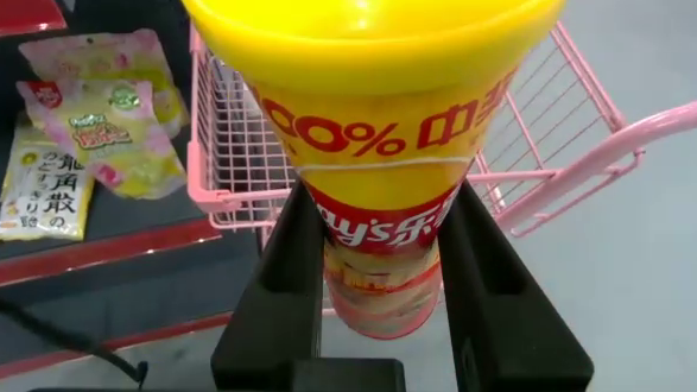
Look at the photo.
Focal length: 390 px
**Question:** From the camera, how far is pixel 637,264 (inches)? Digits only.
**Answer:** 44.4

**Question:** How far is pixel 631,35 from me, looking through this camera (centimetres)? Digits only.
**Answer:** 168.9

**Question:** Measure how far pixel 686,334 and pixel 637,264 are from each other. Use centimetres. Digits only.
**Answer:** 20.5

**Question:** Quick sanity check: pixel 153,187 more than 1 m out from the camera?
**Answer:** no

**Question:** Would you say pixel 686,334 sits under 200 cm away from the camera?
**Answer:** yes

